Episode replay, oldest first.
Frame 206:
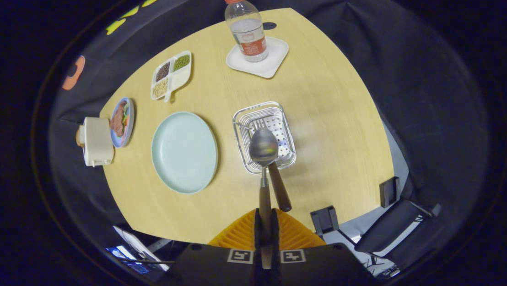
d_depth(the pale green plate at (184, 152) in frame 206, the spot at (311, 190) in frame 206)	61 mm
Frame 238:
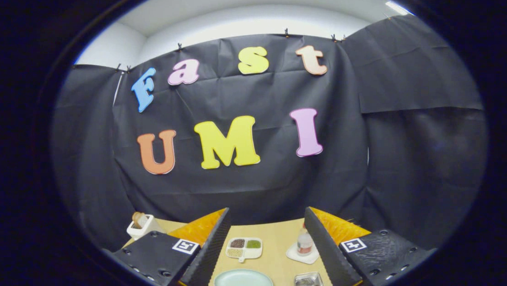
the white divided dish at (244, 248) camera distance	470 mm
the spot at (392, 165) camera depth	534 mm
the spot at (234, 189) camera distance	755 mm
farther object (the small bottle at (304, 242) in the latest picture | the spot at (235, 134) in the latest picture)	the spot at (235, 134) in the latest picture
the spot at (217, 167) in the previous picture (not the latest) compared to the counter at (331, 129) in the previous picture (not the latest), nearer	the counter at (331, 129) in the previous picture (not the latest)
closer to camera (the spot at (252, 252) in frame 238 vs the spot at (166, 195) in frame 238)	the spot at (252, 252) in frame 238
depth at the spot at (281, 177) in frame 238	758 mm
